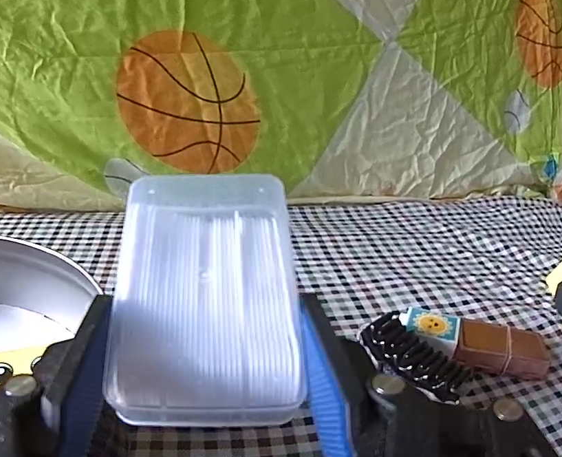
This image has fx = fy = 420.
1. Could you estimate how far the surface at x=182, y=162 is from the camera, in millimeters? Reply in plain English.
Roughly 448 millimeters from the viewpoint.
2. How far from the camera would you say the surface at x=385, y=144 is, in millimeters? Reply in plain English.
I'd estimate 515 millimeters.
3. Which object has the greater depth, the surface at x=525, y=58 or the surface at x=136, y=224? Reply in plain English.
the surface at x=525, y=58
4. Compared with the surface at x=173, y=299, is the surface at x=555, y=172 farther from the camera? Write 1 for yes and 0 for no.
1
5. From the camera, how far is the surface at x=262, y=372, in millimeters? Reply in plain English.
About 105 millimeters from the camera.
